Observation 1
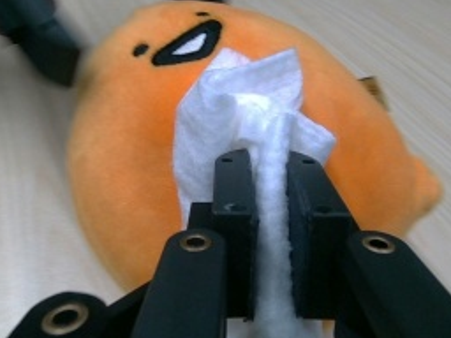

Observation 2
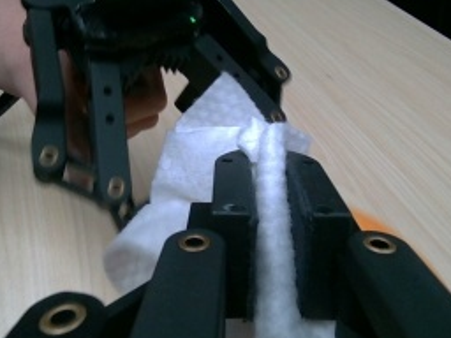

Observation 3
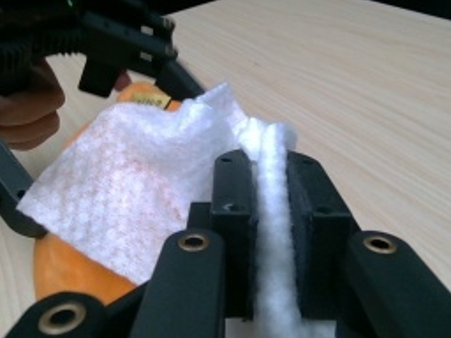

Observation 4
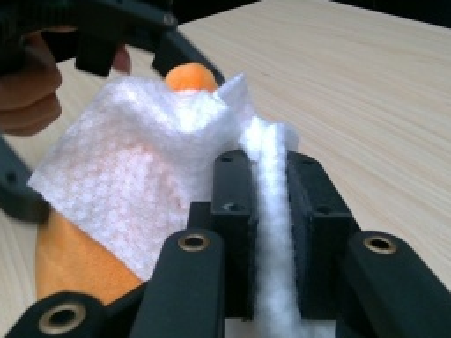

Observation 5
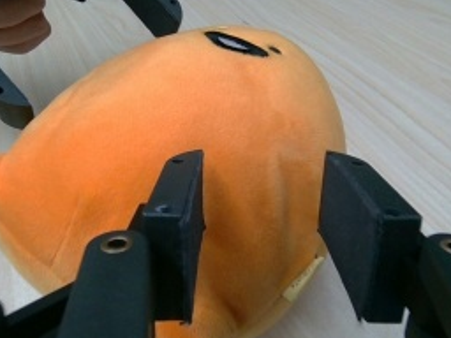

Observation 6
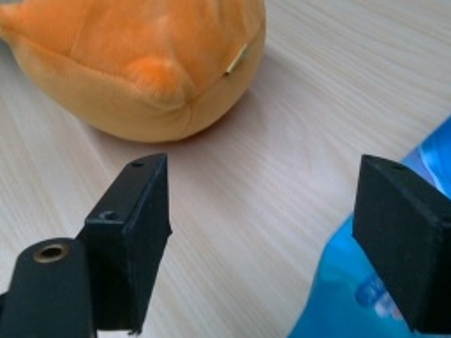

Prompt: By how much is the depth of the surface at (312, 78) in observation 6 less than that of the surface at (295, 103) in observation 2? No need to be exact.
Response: 11cm

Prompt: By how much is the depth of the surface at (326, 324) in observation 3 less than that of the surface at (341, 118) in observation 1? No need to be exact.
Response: 4cm

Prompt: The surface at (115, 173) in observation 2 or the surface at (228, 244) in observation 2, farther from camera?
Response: the surface at (115, 173) in observation 2

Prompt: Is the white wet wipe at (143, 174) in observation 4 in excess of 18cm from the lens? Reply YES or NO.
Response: NO

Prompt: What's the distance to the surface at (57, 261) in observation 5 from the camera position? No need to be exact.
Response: approximately 10cm

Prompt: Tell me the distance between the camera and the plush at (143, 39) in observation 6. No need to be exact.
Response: approximately 18cm

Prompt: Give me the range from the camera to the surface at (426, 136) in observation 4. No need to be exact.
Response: approximately 31cm

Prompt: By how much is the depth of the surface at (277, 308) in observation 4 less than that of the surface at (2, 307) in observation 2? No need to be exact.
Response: 13cm

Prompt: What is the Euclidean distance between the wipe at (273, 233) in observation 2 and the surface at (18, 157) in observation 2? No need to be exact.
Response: approximately 26cm

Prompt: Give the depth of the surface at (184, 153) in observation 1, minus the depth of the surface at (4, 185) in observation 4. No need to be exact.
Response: -2cm

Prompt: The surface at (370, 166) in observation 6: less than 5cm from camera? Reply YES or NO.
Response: NO

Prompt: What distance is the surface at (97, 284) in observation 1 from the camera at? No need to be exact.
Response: approximately 17cm

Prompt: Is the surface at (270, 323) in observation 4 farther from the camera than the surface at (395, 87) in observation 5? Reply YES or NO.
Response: NO

